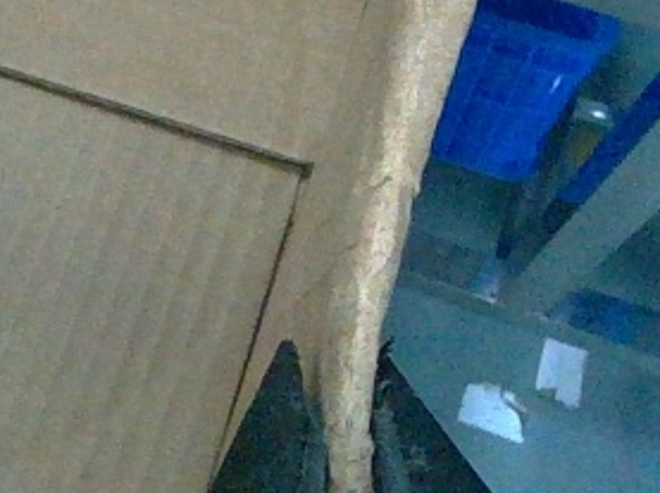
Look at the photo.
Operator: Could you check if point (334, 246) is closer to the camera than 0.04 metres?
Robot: no
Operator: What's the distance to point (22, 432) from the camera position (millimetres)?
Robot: Looks like 246 millimetres.
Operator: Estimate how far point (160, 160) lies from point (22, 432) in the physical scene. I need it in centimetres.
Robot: ~8.2 centimetres
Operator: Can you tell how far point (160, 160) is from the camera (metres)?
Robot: It's about 0.269 metres away.
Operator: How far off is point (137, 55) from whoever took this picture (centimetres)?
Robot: Somewhere near 27.5 centimetres.
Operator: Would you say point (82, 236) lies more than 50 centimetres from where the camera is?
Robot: no
